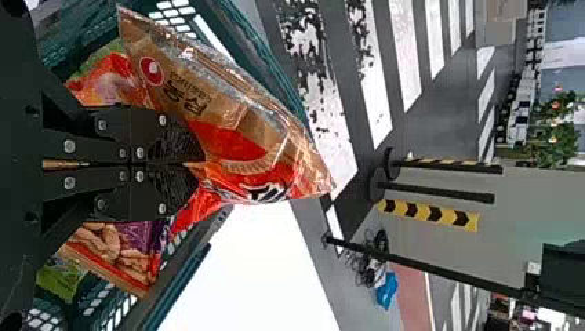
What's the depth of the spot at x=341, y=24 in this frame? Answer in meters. Roughly 2.039 meters.
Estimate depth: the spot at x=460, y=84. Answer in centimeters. Looks like 467.3 centimeters.
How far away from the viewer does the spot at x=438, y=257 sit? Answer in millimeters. Depth: 2573 millimeters.
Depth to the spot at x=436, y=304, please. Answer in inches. The camera is 186.2 inches from the spot at x=436, y=304.
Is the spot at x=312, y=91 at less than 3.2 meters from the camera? yes
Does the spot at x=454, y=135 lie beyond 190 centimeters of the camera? yes
